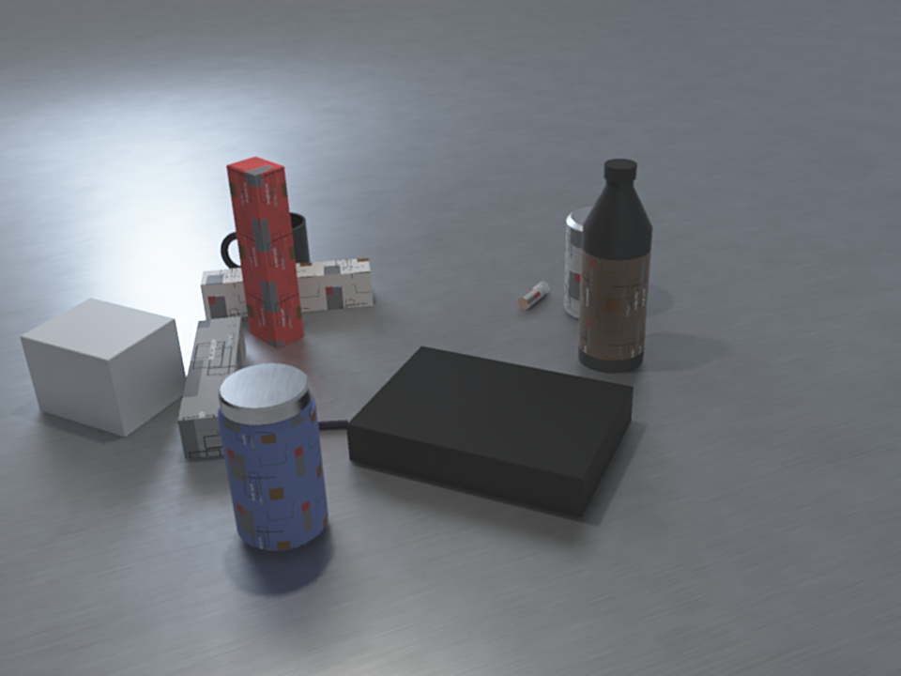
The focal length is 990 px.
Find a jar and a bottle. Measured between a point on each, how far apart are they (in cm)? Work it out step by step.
Jar: at (273, 455), depth ≈ 71.2 cm
Bottle: at (615, 274), depth ≈ 92.7 cm
Gap in the image plane ≈ 31.6 cm
Depth gap = 92.7 - 71.2 = 21.5 cm
Distance = √(gap in the image plane² + depth gap²) = √(31.6² + 21.5²) = 38.2 cm
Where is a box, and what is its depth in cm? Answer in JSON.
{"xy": [106, 365], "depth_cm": 87.0}
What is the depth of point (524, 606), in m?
0.70
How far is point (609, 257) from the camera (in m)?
0.92
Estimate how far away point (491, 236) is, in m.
1.29
